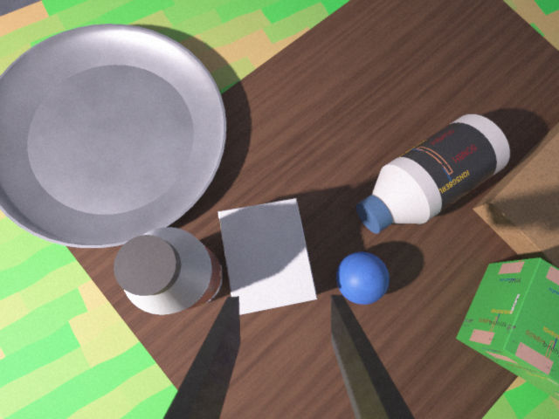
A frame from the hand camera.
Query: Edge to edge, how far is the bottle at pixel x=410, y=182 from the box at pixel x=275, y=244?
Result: 52 mm
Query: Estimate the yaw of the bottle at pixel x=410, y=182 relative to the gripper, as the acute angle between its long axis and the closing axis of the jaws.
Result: 32 degrees
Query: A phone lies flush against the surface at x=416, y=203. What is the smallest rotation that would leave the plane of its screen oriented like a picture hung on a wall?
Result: 48 degrees
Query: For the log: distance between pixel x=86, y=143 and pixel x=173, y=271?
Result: 213 mm
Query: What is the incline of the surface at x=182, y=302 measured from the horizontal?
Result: 65 degrees
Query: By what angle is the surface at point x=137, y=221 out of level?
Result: 24 degrees
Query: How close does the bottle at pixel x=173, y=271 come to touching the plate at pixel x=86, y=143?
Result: 17 mm
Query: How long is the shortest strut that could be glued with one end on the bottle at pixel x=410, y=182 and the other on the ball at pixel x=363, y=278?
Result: 17 mm
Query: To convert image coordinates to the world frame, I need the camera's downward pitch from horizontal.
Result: 77 degrees
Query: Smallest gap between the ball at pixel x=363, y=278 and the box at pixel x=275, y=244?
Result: 23 mm
